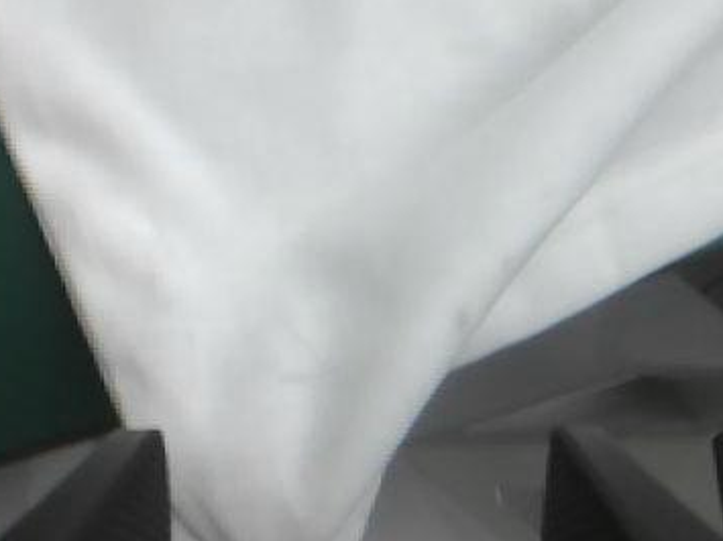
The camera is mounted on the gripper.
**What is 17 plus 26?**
It's 43

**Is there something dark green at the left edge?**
Yes, there is

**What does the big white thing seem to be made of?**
Thin fabric

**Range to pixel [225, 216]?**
0.201 meters.

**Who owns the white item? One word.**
Unknown

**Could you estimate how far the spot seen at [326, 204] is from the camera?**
0.207 meters.

